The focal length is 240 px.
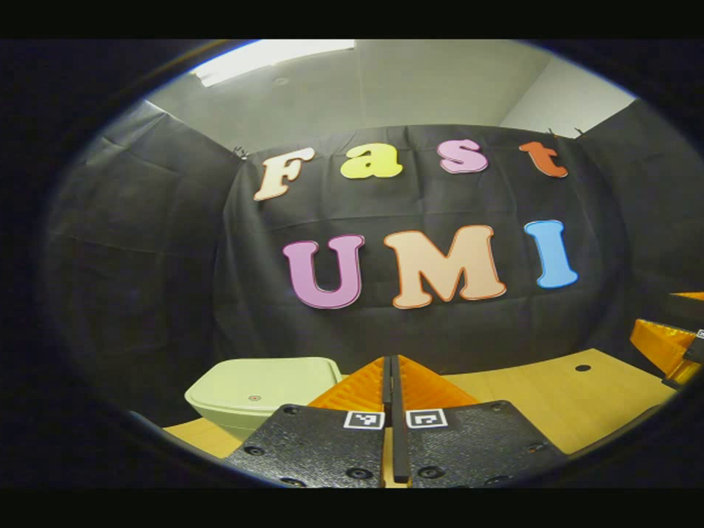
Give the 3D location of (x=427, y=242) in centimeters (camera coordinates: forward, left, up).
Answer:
(66.3, -22.3, 7.4)

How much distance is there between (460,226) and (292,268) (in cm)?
59.1

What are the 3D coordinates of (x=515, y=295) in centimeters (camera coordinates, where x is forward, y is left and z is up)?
(55.8, -48.0, -10.7)

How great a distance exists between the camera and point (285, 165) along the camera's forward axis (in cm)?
98.1

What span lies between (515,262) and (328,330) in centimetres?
66.4

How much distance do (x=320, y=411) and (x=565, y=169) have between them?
1.022m

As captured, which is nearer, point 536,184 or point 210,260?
point 536,184

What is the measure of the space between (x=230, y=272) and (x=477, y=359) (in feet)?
3.325

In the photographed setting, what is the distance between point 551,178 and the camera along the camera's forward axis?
51.9 centimetres

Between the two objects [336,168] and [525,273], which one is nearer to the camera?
[525,273]

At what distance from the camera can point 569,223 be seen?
1.589ft

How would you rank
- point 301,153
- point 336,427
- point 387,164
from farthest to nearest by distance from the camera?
point 301,153, point 387,164, point 336,427

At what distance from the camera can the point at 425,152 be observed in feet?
2.465

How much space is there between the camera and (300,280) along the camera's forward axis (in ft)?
2.641

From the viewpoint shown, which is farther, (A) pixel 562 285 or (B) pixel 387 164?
(B) pixel 387 164

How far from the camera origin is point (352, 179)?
830mm

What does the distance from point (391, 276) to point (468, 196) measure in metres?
0.389

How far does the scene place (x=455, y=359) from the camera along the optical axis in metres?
0.629

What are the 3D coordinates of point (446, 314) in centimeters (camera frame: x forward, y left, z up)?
(63.7, -27.9, -17.3)

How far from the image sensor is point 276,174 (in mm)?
967

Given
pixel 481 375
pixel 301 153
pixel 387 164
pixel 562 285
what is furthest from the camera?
pixel 301 153

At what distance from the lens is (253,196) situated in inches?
36.92

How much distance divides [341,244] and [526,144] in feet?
2.708
